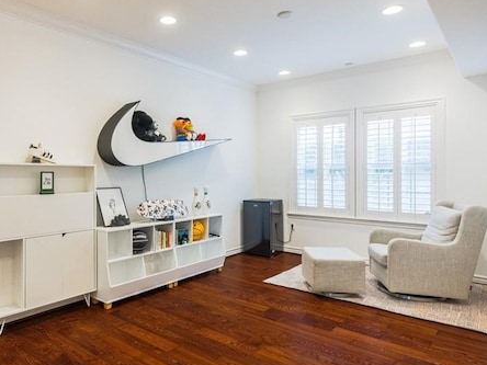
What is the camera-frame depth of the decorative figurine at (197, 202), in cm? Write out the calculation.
Edges: (196, 186), (197, 215)
Actual span across the view ≈ 39.1 cm
Span in the image = √((197 - 196)² + (215 - 186)²) = 29 px
Focal length ≈ 370 px
Distance = focal length × actual span / span in the image = 370 × 39.1 / 29 = 498.9 cm
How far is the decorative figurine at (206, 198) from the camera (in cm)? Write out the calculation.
Edges: (205, 186), (207, 213)
Actual span across the view ≈ 37.9 cm
Span in the image = √((207 - 205)² + (213 - 186)²) = 27 px
Distance = focal length × actual span / span in the image = 370 × 37.9 / 27 = 519.4 cm
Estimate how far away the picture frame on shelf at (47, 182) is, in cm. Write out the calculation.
Edges: (47, 171), (47, 194)
Actual span across the view ≈ 21.5 cm
Span in the image = 194 - 171 = 23 px
Distance = focal length × actual span / span in the image = 370 × 21.5 / 23 = 345.9 cm
